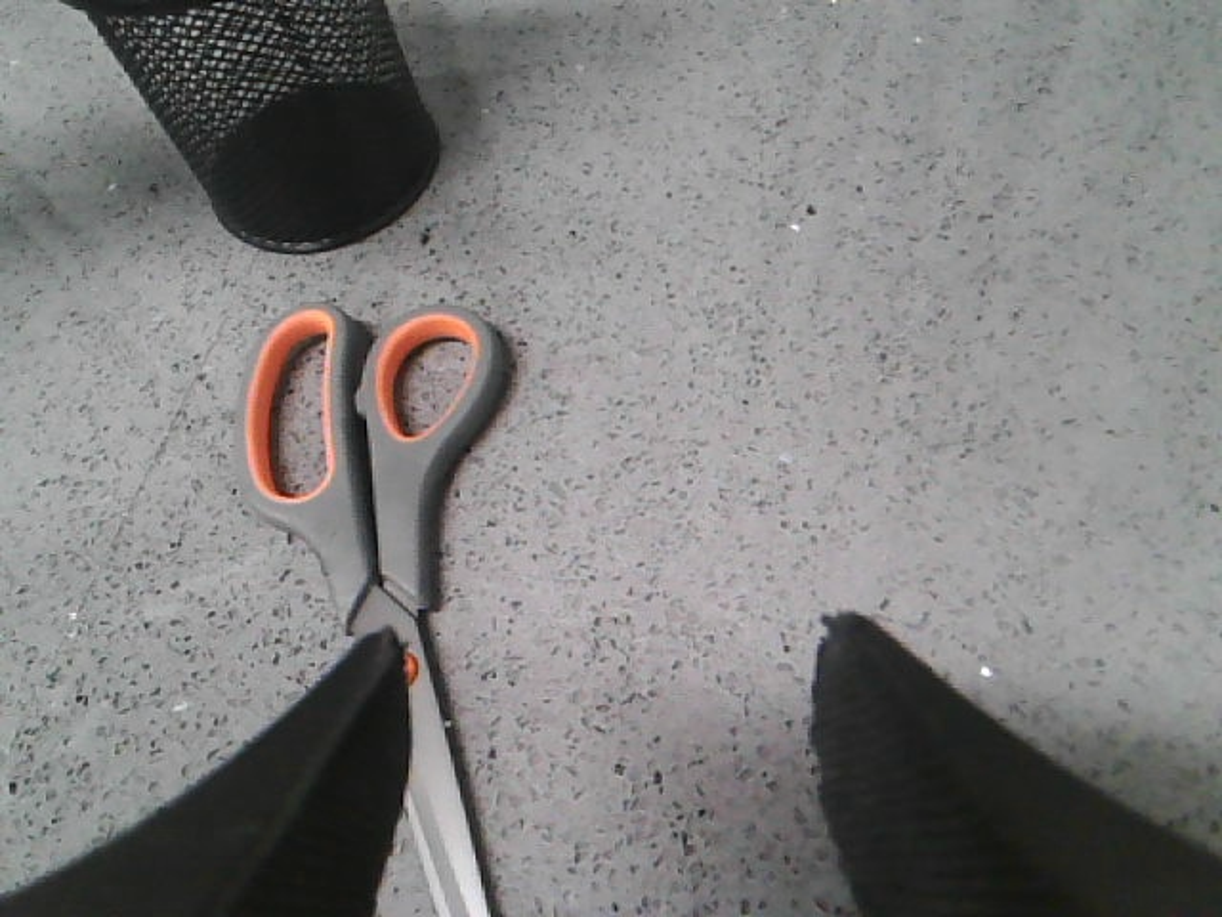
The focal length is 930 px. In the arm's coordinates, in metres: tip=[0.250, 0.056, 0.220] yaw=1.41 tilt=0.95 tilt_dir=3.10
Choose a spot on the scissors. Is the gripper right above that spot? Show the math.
Scissors: at (371, 520)
Going straight down, the gripper lands at: (708, 848)
Error right in the picture ≈ -0.083 m
Error up in the picture ≈ 0.084 m
Picture right, in the arm's axes = (cos(yaw), sin(yaw)) = (cos(1.41), sin(1.41)) = (0.160, 0.987)
Picture up, in the arm's axes = (-sin(yaw), cos(yaw)) = (-0.987, 0.160)
Move = error right × picture right + error up × picture up = -0.083 × (0.160, 0.987) + 0.084 × (-0.987, 0.160) = (-0.096, -0.068) m
Goal = tip + move = (0.250, 0.056) + (-0.096, -0.068) = (0.154, -0.012) m
Distance to move = √((-0.096)² + (-0.068)²) = 0.118 m
Lined up (within 0.02 m)? 0.118 ≥ 0.02, so no
